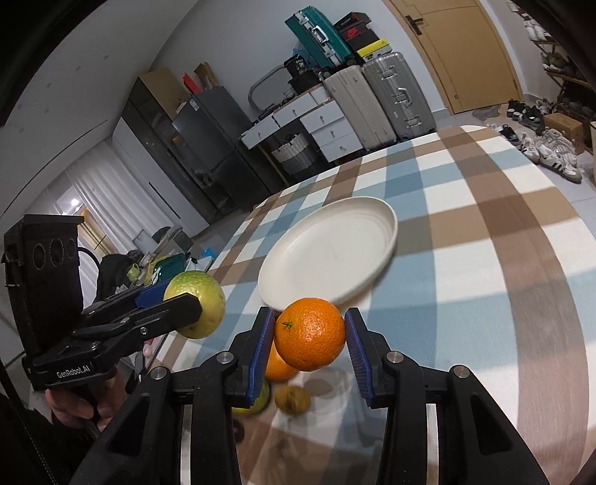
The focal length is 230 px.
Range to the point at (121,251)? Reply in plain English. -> Somewhere near 2.99 meters.
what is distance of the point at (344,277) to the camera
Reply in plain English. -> I'd estimate 0.29 meters.
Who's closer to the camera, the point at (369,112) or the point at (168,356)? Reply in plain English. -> That would be the point at (168,356).
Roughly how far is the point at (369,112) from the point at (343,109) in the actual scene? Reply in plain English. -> 0.24 meters
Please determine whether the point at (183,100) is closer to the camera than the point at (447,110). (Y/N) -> N
